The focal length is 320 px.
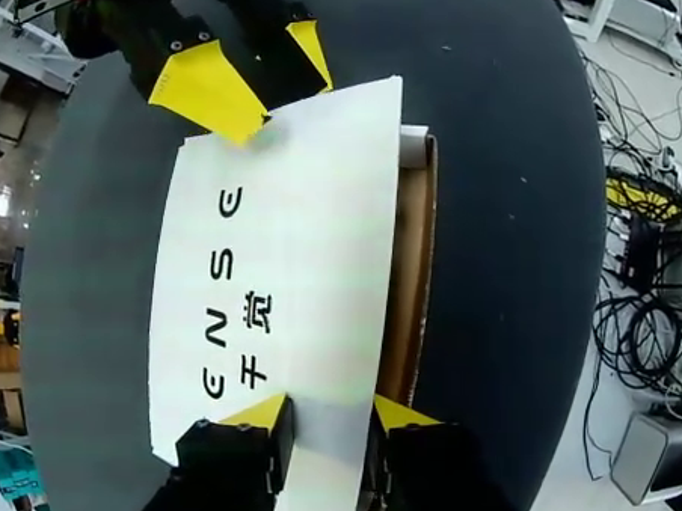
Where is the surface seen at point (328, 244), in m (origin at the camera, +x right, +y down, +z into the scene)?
(-0.004, -0.003, 0.104)

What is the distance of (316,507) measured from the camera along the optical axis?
0.09m

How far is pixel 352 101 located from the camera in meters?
0.11

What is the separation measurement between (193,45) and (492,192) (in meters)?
0.15

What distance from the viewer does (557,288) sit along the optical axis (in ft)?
0.45

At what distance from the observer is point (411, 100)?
0.564 ft

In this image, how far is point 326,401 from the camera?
0.10m

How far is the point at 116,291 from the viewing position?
22.2 centimetres

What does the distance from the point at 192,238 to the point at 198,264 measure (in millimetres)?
14

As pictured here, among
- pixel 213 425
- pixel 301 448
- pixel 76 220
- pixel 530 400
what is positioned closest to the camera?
pixel 213 425

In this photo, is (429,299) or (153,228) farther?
(153,228)

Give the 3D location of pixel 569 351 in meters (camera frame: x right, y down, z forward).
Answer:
(0.120, 0.047, 0.130)

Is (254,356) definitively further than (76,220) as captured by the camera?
No

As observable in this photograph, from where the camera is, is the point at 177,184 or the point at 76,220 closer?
the point at 177,184

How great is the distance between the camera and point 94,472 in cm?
21.7

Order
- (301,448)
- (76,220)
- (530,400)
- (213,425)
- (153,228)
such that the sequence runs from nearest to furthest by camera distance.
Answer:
(213,425), (301,448), (530,400), (153,228), (76,220)

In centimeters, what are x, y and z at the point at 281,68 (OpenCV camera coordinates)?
(-2.4, -8.1, 11.8)

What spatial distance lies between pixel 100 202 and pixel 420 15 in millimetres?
327

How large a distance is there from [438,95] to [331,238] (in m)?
0.13

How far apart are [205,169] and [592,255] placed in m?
0.20

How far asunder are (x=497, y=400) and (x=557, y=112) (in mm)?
170

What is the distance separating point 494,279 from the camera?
0.15m

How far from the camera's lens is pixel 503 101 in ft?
0.51
